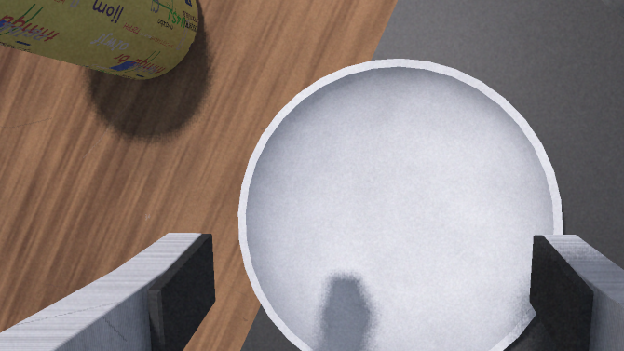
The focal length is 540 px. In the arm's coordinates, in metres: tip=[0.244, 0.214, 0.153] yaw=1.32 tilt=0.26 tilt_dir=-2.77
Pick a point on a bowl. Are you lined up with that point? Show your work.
Bowl: pixel (397, 220)
Where the gripper would land: (412, 222)
Error right in the picture ≈ -0.006 m
Error up in the picture ≈ 0.000 m
Picture right, in the arm's axes = (cos(yaw), sin(yaw)) = (cos(1.32), sin(1.32)) = (0.248, 0.969)
Picture up, in the arm's axes = (-sin(yaw), cos(yaw)) = (-0.969, 0.248)
Move = error right × picture right + error up × picture up = -0.006 × (0.248, 0.969) + 0.000 × (-0.969, 0.248) = (-0.001, -0.006) m
New position = tip + move = (0.244, 0.214) + (-0.001, -0.006) = (0.243, 0.208) m
Distance to move = √((-0.001)² + (-0.006)²) = 0.006 m
Lined up (within 0.02 m)? 0.006 < 0.02, so yes
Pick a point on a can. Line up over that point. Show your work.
Can: pixel (90, 1)
Where the gripper would land: (412, 222)
Error right in the picture ≈ -0.099 m
Error up in the picture ≈ 0.075 m
Picture right, in the arm's axes = (cos(yaw), sin(yaw)) = (cos(1.32), sin(1.32)) = (0.248, 0.969)
Picture up, in the arm's axes = (-sin(yaw), cos(yaw)) = (-0.969, 0.248)
Move = error right × picture right + error up × picture up = -0.099 × (0.248, 0.969) + 0.075 × (-0.969, 0.248) = (-0.097, -0.077) m
New position = tip + move = (0.244, 0.214) + (-0.097, -0.077) = (0.147, 0.137) m
Distance to move = √((-0.097)² + (-0.077)²) = 0.124 m
Already lined up (within 0.02 m)? 0.124 ≥ 0.02, so no
